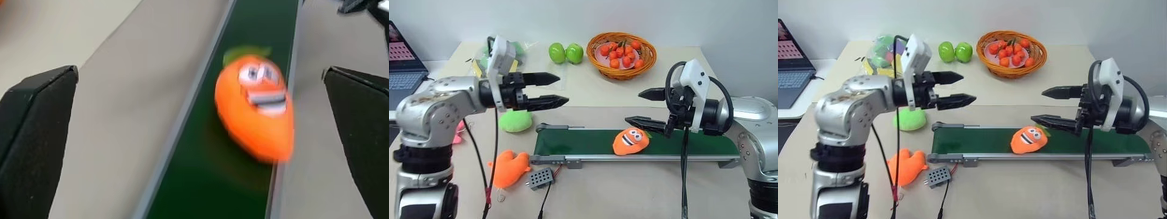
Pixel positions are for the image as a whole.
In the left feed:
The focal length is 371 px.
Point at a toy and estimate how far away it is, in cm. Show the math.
Position in the image: (254, 111)
Edge pixels: (217, 111), (292, 104)
Size in pixels = √((292 − 217)² + (111 − 104)²) = 75 px
Real size ≈ 5.7 cm
Distance = focal length × real size / size in pixels = 371 × 5.7 / 75 = 28.2 cm
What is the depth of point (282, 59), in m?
0.375
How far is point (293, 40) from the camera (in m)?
0.409
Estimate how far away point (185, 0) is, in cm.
55.4
